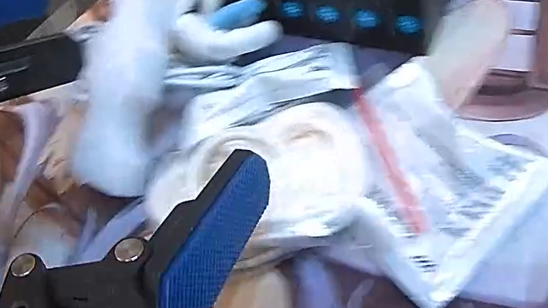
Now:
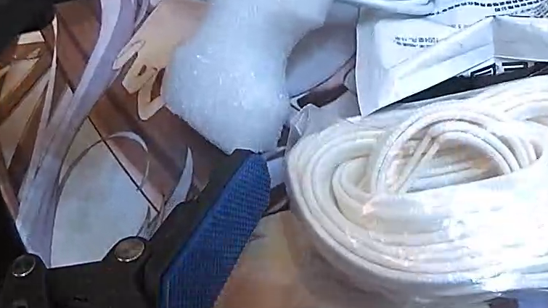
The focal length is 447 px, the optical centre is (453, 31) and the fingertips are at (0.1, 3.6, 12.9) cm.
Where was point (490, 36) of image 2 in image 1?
[257, 90]
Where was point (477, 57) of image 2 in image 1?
[254, 104]
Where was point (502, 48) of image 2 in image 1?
[270, 95]
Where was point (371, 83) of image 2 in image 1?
[190, 134]
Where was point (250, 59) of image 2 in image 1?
[116, 133]
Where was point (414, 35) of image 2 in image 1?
[213, 101]
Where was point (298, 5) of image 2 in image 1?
[141, 93]
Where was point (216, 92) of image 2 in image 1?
[99, 159]
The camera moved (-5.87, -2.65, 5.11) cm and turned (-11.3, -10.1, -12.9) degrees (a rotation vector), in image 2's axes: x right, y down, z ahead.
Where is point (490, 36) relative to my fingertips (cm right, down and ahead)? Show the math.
Same point in image 1: (257, 90)
Lens distortion: too large to triangulate
Depth by eye ≈ 13.0 cm
Right of the camera = (x − centre x) × depth ÷ focal length = (490 − 453) × 13.0 ÷ 447 = 1.1 cm
Down from the camera = (y − centre y) × depth ÷ focal length = (36 − 31) × 13.0 ÷ 447 = 0.1 cm
Offset = (right, down, depth) − fingertips = (1.1, 0.1, 13.0) − (0.1, 3.6, 12.9) = (1.0, -3.5, 0.1) cm
Is that point where the fingertips would close? no
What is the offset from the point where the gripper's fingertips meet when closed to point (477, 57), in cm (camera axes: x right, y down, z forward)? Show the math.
Same point in image 1: (254, 104)
Lens distortion: too large to triangulate
Depth by eye ≈ 12.8 cm
Right of the camera = (x − centre x) × depth ÷ focal length = (477 − 453) × 12.8 ÷ 447 = 0.7 cm
Down from the camera = (y − centre y) × depth ÷ focal length = (57 − 31) × 12.8 ÷ 447 = 0.7 cm
Offset = (right, down, depth) − fingertips = (0.7, 0.7, 12.8) − (0.1, 3.6, 12.9) = (0.6, -2.9, -0.1) cm
Is that point where the fingertips would close? no
